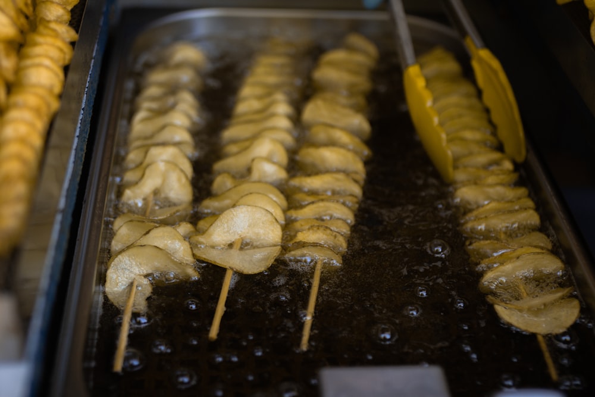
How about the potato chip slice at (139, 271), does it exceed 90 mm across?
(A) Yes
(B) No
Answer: B
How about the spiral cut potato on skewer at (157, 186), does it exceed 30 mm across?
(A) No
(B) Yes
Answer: B
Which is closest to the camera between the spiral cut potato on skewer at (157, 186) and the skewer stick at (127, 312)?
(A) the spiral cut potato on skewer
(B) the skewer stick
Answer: B
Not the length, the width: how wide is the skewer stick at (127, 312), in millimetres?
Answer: 4 mm
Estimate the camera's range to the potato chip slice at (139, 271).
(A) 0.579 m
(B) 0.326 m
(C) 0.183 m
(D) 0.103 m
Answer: A
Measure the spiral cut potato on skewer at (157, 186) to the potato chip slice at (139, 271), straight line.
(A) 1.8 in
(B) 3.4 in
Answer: B
